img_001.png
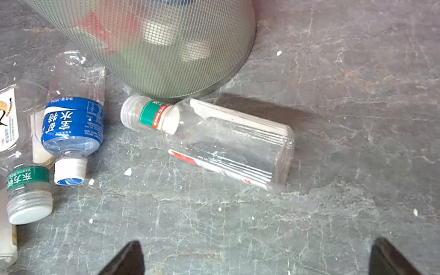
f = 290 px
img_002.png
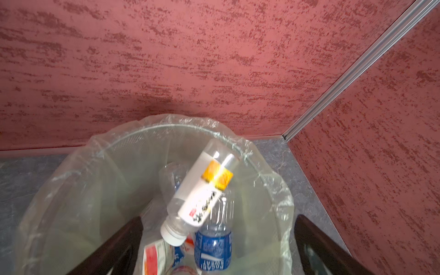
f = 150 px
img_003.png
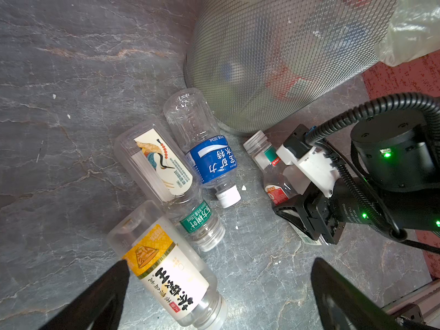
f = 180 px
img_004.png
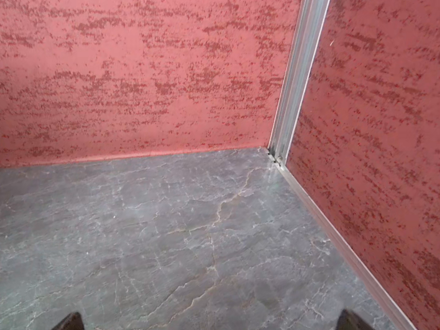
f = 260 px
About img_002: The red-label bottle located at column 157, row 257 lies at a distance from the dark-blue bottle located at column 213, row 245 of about 9.1 cm.
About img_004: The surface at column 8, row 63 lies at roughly 36.6 cm from the camera.
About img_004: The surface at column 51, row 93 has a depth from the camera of 40.4 cm.
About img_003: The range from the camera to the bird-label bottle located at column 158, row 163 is 20.8 cm.
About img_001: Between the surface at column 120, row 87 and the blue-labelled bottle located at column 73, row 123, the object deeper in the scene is the surface at column 120, row 87.
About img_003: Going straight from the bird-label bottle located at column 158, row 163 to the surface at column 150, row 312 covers 16.2 cm.
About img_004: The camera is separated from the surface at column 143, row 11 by 38.8 cm.
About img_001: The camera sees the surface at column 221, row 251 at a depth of 32.6 cm.
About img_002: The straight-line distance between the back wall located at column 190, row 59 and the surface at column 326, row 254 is 36.3 cm.
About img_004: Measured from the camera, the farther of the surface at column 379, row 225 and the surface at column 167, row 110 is the surface at column 167, row 110.
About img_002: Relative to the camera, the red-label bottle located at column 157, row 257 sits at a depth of 19.0 cm.
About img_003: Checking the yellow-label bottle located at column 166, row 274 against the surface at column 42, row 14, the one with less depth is the yellow-label bottle located at column 166, row 274.
